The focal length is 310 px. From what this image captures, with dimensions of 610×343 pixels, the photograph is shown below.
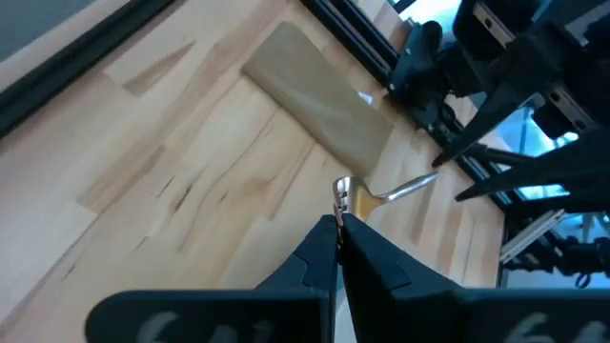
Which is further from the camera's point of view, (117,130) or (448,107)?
(448,107)

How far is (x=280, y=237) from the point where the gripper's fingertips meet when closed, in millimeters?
277

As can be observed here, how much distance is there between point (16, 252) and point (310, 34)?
436 millimetres

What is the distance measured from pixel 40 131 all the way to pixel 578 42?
1.299 feet

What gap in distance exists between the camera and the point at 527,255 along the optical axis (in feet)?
2.51

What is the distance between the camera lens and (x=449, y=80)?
488 mm

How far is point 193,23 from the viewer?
376mm

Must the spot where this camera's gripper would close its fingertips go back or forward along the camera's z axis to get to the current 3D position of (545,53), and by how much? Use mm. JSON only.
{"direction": "forward", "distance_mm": 48}

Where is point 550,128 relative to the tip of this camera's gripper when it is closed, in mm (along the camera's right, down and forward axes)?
(152, -51, 95)

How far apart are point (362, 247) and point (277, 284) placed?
2.7cm

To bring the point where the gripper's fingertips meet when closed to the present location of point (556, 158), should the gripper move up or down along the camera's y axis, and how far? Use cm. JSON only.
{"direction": "up", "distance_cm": 2.8}

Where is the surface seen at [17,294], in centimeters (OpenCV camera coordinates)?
(-22.9, 9.4, 24.2)

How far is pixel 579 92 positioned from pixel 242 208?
0.31 metres

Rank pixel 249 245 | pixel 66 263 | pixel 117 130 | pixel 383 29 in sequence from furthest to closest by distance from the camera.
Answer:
1. pixel 383 29
2. pixel 249 245
3. pixel 117 130
4. pixel 66 263

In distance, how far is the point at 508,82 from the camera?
167 millimetres

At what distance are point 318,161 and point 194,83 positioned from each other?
7.38 inches

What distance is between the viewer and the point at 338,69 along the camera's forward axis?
49.6cm

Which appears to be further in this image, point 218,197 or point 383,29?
point 383,29

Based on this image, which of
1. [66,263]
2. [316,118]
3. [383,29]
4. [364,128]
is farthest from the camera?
[383,29]

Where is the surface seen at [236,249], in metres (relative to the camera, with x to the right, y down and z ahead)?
(-0.079, 0.082, 0.344)

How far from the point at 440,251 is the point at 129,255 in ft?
1.56

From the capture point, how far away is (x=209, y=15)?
39.1 centimetres

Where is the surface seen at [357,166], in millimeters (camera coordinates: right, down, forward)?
(75, -14, 464)

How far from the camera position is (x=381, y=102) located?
0.54 meters

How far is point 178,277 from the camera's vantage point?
0.31m

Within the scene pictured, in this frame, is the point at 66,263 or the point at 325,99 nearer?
the point at 66,263

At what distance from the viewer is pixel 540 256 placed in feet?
2.49
